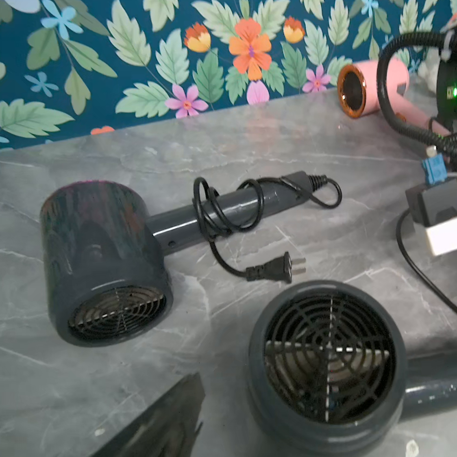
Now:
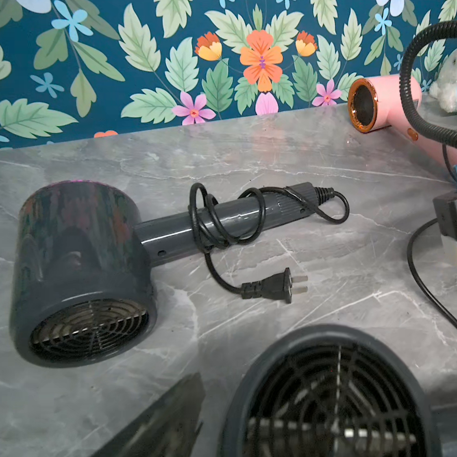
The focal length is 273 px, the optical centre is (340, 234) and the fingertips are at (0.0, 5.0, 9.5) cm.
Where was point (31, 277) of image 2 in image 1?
[61, 270]
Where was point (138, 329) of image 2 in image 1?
[157, 312]
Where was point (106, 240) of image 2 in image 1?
[121, 233]
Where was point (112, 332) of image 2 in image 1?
[135, 315]
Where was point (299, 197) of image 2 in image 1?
[294, 186]
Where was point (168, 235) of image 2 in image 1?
[176, 226]
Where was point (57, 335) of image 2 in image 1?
[90, 319]
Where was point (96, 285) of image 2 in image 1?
[118, 274]
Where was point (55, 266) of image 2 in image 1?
[80, 259]
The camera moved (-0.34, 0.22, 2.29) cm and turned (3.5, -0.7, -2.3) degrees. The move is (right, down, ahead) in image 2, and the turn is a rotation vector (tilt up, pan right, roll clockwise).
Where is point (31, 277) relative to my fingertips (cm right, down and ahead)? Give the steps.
Match in image 1: (61, 270)
Lens distortion: small
Corrected for the turn = (61, 270) rotated by (-3.5, 0.7, 2.3) degrees = (64, 275)
Parallax in x = 64 - 31 = 33 px
Pixels from centre = 64 - 340 = -276 px
Depth = (focal length * move right - pixels from centre * move ahead) / parallax = (273 * (-0.34) - (-276) * 2.29) / 33 = (-92.82 - (-632.04)) / 33 = 539.22 / 33 = 16.3 cm
Right of the camera ≈ -18.5 cm
Down from the camera ≈ 2.4 cm
From the fingertips = (right, down, depth) - fingertips = (-18.5, 2.4, 16.3) - (0.0, 5.0, 9.5) = (-18.5, -2.6, 6.8) cm
Between the fingers? no
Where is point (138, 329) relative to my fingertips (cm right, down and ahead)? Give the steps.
Match in image 1: (157, 312)
Lens distortion: small
Corrected for the turn = (157, 312) rotated by (-3.5, 0.7, 2.3) degrees = (155, 322)
Parallax in x = 155 - 138 = 17 px
Pixels from centre = 155 - 340 = -185 px
Depth = (focal length * move right - pixels from centre * move ahead) / parallax = (273 * (-0.34) - (-185) * 2.29) / 17 = (-92.82 - (-423.65)) / 17 = 330.83 / 17 = 19.5 cm
Right of the camera ≈ -14.4 cm
Down from the camera ≈ 6.4 cm
From the fingertips = (right, down, depth) - fingertips = (-14.4, 6.4, 19.5) - (0.0, 5.0, 9.5) = (-14.4, 1.4, 10.0) cm
Between the fingers? no
